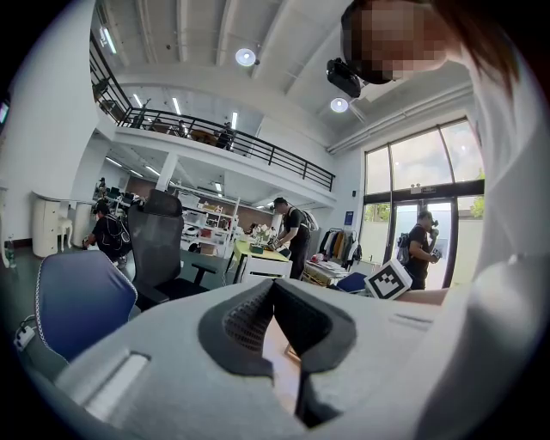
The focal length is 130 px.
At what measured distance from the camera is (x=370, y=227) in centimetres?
333.0

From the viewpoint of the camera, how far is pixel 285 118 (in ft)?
13.74

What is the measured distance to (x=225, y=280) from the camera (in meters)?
2.29

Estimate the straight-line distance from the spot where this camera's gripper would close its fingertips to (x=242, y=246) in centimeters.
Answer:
182.5

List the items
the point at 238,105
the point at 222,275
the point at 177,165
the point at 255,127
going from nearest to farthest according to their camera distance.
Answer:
1. the point at 222,275
2. the point at 177,165
3. the point at 238,105
4. the point at 255,127

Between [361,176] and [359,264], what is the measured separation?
2.76 metres

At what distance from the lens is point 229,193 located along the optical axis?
262.84 inches

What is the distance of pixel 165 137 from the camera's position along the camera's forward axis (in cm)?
245.9

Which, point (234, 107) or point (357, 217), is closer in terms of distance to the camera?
point (357, 217)

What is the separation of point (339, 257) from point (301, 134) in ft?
15.11

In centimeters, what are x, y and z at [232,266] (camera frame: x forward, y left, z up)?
(302.8, 102.3, -127.2)

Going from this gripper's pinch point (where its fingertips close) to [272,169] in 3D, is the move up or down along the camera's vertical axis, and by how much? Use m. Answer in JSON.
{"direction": "up", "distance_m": 1.395}

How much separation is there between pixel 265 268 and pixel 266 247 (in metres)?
1.05

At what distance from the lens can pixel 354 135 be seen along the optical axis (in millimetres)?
3579

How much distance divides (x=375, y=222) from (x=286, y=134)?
4.25 meters

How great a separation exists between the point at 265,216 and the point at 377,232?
6.48 meters

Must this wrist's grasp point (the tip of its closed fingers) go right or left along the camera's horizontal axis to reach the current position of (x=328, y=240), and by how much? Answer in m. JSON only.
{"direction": "right", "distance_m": 1.678}

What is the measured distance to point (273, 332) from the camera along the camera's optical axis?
37.2 cm

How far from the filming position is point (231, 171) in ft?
10.91

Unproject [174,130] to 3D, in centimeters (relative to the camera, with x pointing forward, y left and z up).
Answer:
(283.4, 294.3, 255.6)

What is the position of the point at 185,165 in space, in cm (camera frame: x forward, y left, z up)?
(390.3, 313.4, 180.9)

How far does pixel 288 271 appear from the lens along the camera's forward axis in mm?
979

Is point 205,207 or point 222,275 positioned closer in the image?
point 222,275

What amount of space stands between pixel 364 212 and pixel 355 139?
8.505 feet

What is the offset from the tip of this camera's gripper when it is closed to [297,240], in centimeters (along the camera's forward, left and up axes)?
(186.3, -37.3, -32.3)

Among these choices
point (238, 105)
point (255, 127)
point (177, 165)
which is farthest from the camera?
point (255, 127)
